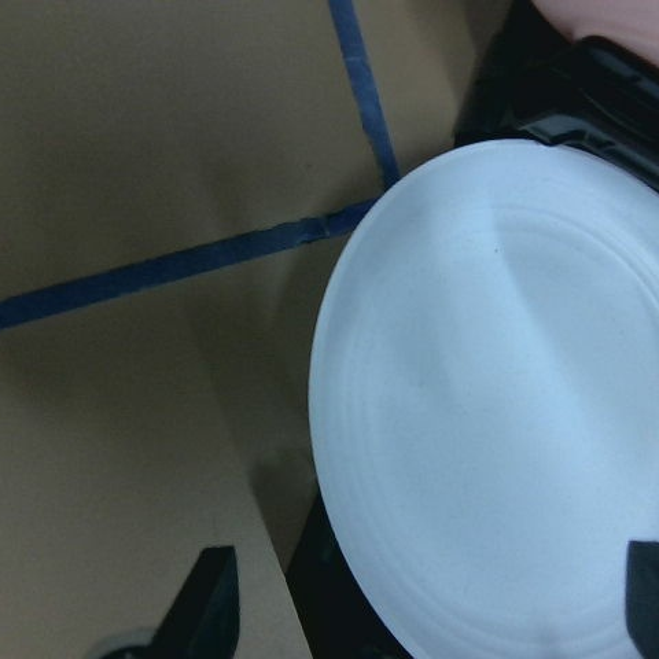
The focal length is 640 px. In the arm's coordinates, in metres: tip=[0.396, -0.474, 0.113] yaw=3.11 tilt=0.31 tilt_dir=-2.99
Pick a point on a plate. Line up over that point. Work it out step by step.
Plate: at (540, 383)
Going straight down, the gripper lands at: (368, 498)
Error right in the picture ≈ 0.077 m
Error up in the picture ≈ 0.030 m
Picture right, in the arm's axes = (cos(yaw), sin(yaw)) = (cos(3.11), sin(3.11)) = (-1.000, 0.032)
Picture up, in the arm's axes = (-sin(yaw), cos(yaw)) = (-0.032, -1.000)
Move = error right × picture right + error up × picture up = 0.077 × (-1.000, 0.032) + 0.030 × (-0.032, -1.000) = (-0.078, -0.028) m
Goal = tip + move = (0.396, -0.474) + (-0.078, -0.028) = (0.318, -0.502) m
Distance to move = √((-0.078)² + (-0.028)²) = 0.083 m
Lined up already (within 0.02 m)? 0.083 ≥ 0.02, so no
